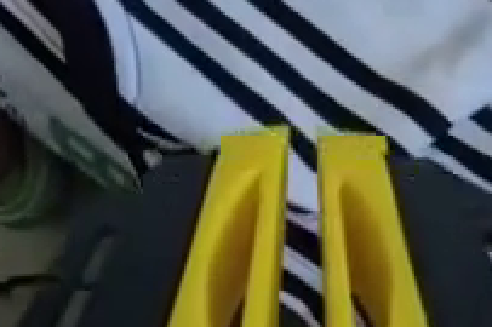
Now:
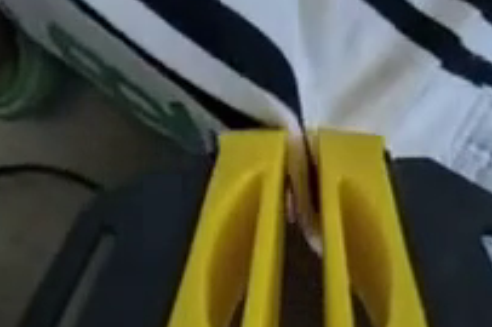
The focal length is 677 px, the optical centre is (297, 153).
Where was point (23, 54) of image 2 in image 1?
[29, 159]
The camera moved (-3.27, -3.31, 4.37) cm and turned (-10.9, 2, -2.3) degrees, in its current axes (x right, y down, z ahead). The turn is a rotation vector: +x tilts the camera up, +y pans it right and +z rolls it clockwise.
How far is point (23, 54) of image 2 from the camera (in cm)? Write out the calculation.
Match in image 1: (29, 159)
Lens distortion: too large to triangulate
Depth by eye: about 72.1 cm
